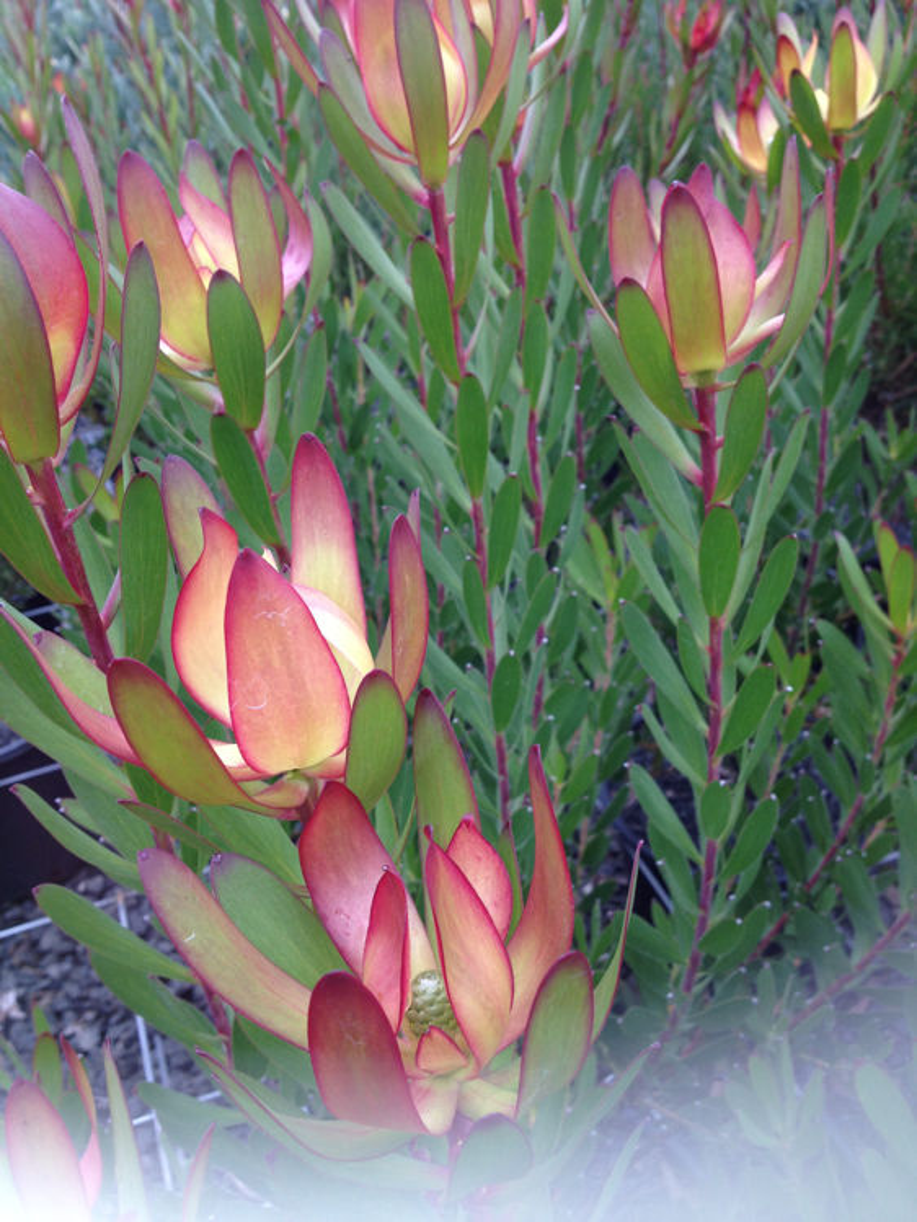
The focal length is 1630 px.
[request] Would a ruler show the leaf cluster rosette located at [408, 966] as wider than 2 inches? Write 1 for yes and 0 for no.
[reply] 1
[request] What's the depth of the green leaf located at [134, 353] in this frame? Roughly is fine. Don't use digits.
[reply] fifteen inches
[request] What distance separates the leaf cluster rosette located at [408, 966] from the camera? Roughly is fine. Don't use digits.
[reply] fourteen inches
[request] Could you tell me how far apart the green leaf located at [134, 353] and the leaf cluster rosette located at [408, 966] really are? Roughly is fine. Don't use digits.
[reply] six inches
